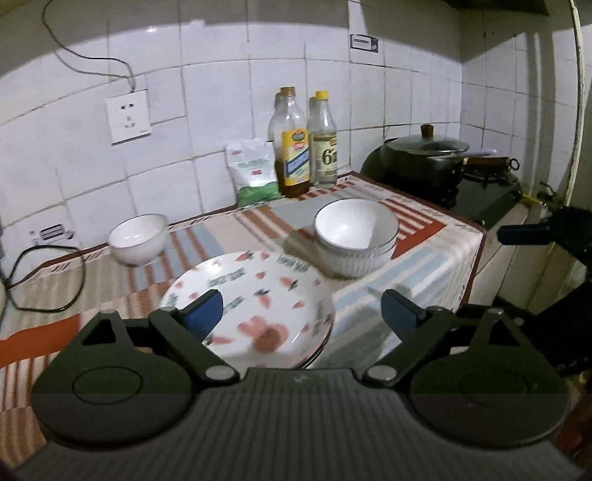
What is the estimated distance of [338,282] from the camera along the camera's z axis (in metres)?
0.385

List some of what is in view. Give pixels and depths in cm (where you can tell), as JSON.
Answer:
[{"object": "counter", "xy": [426, 255], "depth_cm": 42.6}, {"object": "lone bowl", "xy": [138, 239]}]

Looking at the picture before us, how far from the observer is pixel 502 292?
1.117 m

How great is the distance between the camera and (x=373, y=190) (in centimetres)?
68.7

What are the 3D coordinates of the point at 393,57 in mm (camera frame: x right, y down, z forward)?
(312, -559, 742)

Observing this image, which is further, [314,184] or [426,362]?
[314,184]

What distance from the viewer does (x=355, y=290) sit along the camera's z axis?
367 mm

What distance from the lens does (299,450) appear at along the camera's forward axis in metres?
0.036

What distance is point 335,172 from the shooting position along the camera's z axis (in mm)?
696

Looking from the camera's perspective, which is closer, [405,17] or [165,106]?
[165,106]

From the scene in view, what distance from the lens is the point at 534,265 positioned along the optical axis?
0.932m

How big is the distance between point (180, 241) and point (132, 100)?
0.300 meters

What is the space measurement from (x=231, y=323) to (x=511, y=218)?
1017mm

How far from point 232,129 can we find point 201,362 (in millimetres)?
588

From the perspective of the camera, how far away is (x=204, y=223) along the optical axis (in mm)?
562

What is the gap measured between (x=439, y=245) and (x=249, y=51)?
561 millimetres

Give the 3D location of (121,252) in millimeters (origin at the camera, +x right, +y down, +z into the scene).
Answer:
(-290, 41, 384)

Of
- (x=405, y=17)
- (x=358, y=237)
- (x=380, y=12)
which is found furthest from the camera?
(x=405, y=17)
